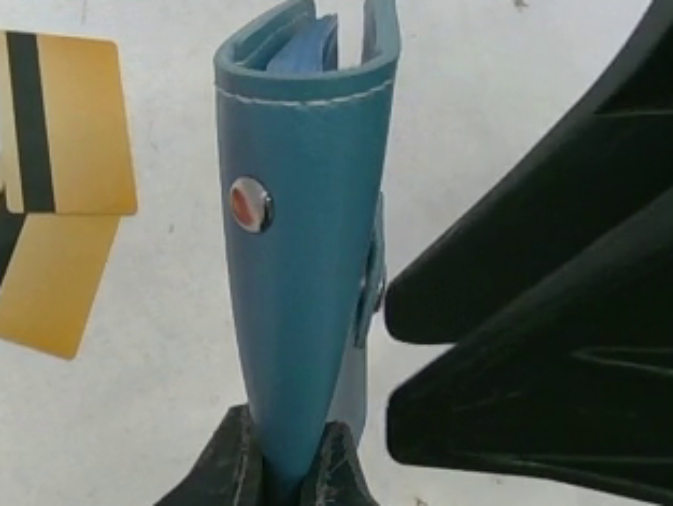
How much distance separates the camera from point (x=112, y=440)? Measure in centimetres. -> 32.6 cm
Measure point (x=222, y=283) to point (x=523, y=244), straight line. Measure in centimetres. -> 20.9 cm
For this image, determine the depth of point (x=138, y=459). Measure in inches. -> 12.9 in
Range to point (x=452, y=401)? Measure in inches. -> 5.5 in
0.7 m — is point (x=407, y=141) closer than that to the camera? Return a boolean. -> true
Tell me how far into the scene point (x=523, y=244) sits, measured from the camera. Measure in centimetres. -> 18.4 cm
